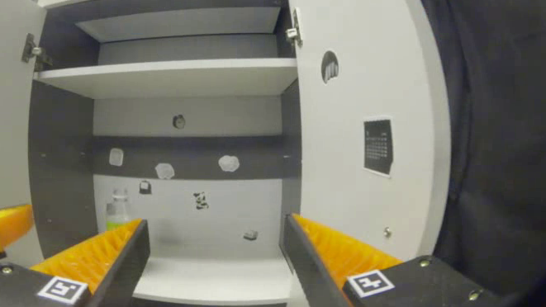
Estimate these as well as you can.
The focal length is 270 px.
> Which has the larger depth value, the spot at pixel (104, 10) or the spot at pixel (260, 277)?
the spot at pixel (260, 277)
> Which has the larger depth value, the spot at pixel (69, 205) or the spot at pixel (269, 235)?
the spot at pixel (269, 235)
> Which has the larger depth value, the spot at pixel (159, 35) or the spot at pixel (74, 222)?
the spot at pixel (159, 35)
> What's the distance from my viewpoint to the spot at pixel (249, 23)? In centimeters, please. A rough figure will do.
54cm
